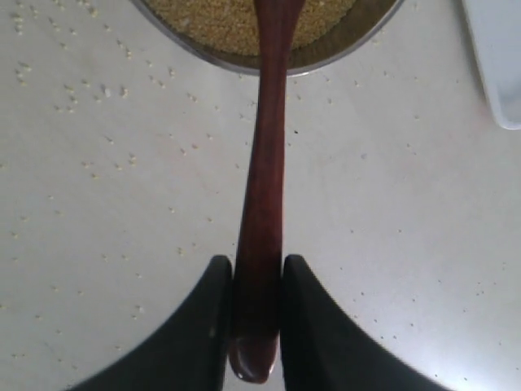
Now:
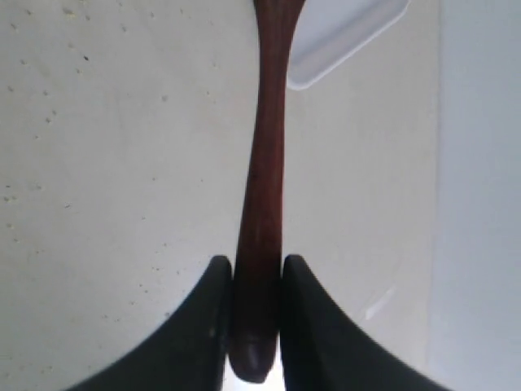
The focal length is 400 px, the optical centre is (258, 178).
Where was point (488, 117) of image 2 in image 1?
out of view
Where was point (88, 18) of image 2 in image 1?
[299, 97]
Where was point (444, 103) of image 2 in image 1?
out of view
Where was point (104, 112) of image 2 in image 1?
[310, 177]
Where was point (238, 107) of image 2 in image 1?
[441, 156]
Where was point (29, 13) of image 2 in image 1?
[253, 103]
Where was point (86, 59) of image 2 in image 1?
[296, 132]
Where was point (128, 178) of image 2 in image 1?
[328, 233]
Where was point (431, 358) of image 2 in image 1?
out of view
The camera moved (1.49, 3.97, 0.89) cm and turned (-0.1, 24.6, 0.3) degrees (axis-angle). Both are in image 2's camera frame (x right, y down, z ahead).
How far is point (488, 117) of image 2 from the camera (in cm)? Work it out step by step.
In image 1: out of view, so can't triangulate
Depth ≈ 51.9 cm
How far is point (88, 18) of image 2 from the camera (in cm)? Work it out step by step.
In image 1: (299, 97)
Lens distortion: small
With the camera's turn undone = (299, 97) rotated by (0.1, -24.6, -0.3) degrees = (122, 92)
Parallax in y = 92 − 18 = 74 px
Pixels from centre = 92 − 178 = -86 px
Depth = (focal length × move down − pixels from centre × move ahead) ÷ parallax = (400 × 3.97 − (-86) × 0.89) ÷ 74 = (1588 − (-76.54)) ÷ 74 = 1664.54 ÷ 74 = 22.5 cm
